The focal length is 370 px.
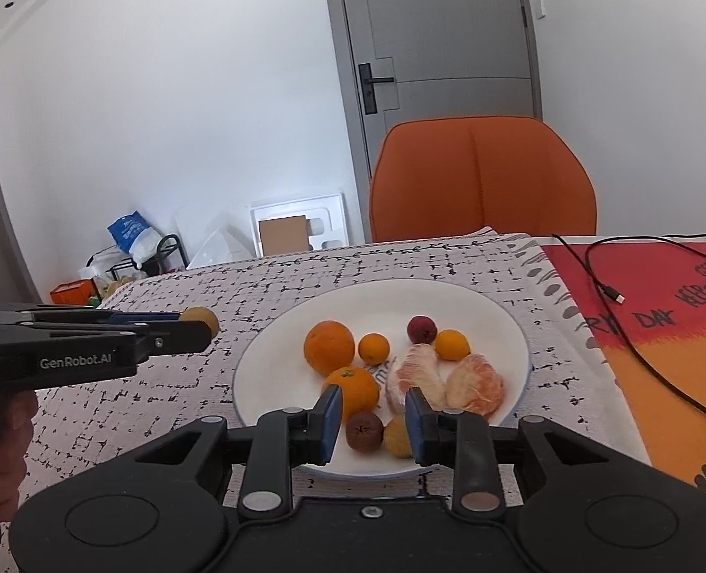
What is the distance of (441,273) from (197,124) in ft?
5.57

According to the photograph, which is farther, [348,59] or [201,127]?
[201,127]

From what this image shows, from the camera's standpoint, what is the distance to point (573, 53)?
38.27 inches

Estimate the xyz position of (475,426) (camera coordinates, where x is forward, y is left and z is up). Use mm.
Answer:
(84, -30, -35)

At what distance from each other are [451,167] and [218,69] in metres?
1.39

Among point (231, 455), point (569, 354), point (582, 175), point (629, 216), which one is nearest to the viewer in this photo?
point (231, 455)

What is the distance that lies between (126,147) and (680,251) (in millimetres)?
2285

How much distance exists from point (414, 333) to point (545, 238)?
0.991 ft

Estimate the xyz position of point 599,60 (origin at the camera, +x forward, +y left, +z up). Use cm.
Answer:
(82.4, -76.6, 73.8)

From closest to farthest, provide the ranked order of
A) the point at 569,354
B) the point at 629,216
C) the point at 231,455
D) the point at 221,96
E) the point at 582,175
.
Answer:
the point at 231,455 → the point at 569,354 → the point at 582,175 → the point at 629,216 → the point at 221,96

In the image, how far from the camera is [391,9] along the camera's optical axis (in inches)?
50.78

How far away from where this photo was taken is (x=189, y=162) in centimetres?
171.5

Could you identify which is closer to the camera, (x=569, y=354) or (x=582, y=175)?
(x=569, y=354)

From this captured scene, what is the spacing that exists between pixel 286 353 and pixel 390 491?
5.66 inches

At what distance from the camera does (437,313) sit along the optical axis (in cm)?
30.9

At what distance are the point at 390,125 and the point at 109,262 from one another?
170.5 cm

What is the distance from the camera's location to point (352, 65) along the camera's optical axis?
1430mm

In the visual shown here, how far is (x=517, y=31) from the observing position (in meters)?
1.25

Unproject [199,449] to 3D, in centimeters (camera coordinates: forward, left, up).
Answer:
(7.2, 3.4, -3.5)

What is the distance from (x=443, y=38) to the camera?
4.354ft

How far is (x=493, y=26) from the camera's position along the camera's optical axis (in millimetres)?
1264

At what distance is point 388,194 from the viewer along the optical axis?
27.12 inches

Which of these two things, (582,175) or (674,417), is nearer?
(674,417)
